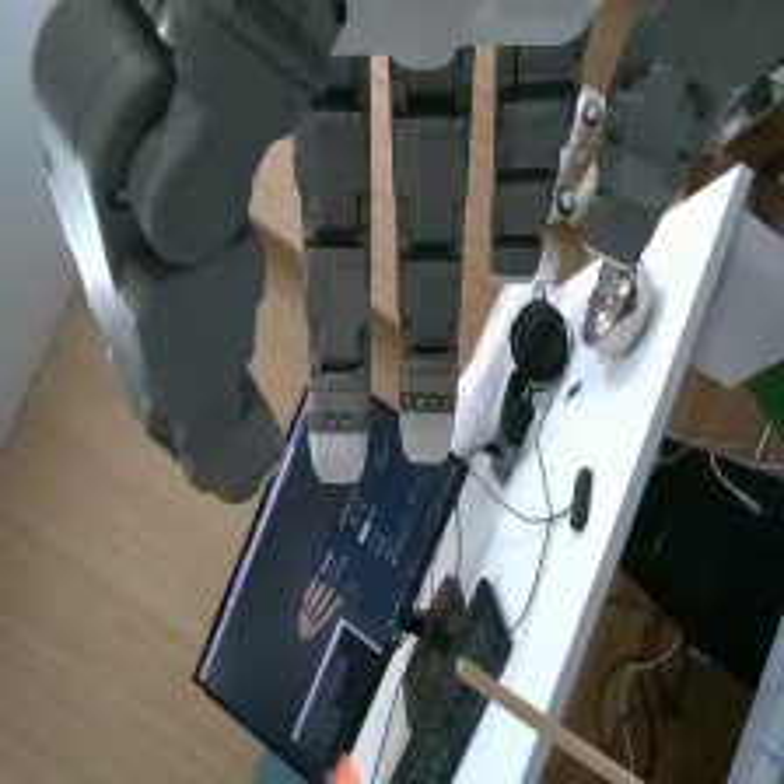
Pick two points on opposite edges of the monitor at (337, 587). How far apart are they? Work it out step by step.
Physical span: about 33.0 cm
Edge pixels: (242, 550), (408, 616)
Apparent span = sqrt((408 - 242)^2 + (616 - 550)^2) = 179 px
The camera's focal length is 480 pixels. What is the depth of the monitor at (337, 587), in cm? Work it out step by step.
Distance = focal length * physical span / apparent span = 480 * 33.0 / 179 = 88.5 cm
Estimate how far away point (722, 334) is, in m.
0.599
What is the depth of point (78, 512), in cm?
248.2
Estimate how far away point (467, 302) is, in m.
2.503
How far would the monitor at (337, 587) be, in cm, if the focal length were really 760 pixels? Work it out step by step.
Distance = focal length * physical span / apparent span = 760 * 33.0 / 179 = 140.1 cm
